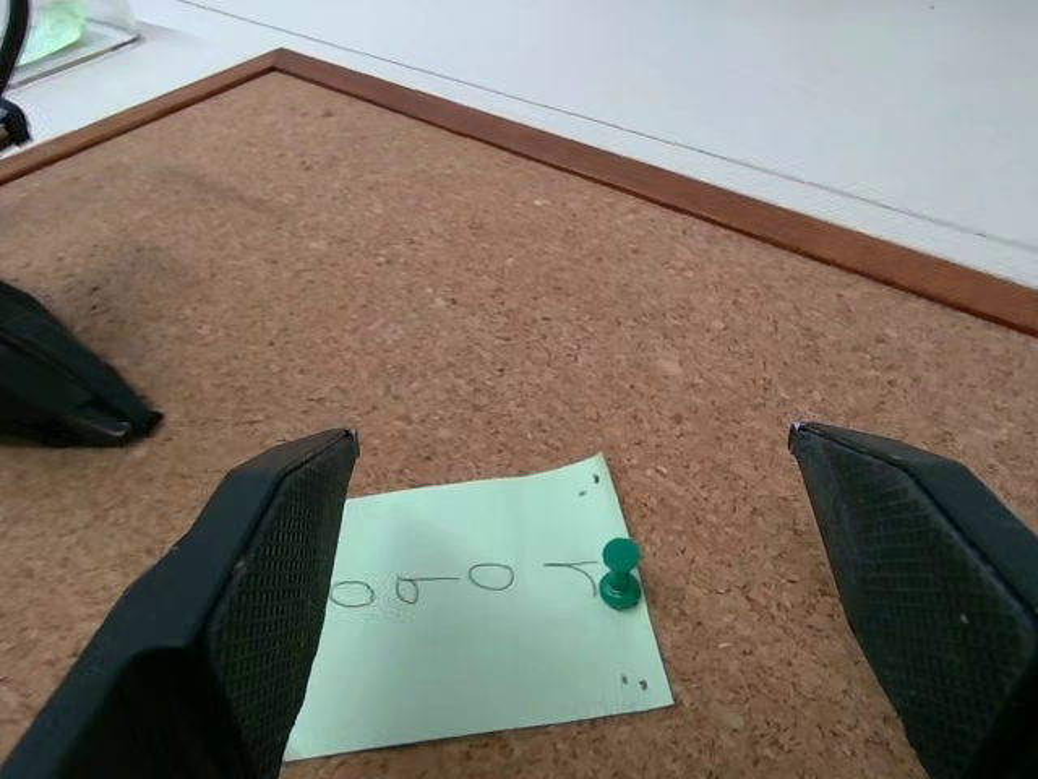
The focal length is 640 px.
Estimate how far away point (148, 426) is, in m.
0.155
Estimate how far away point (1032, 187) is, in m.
0.224
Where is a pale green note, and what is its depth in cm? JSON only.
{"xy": [463, 628], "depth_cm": 11.6}
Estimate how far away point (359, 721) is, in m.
0.107
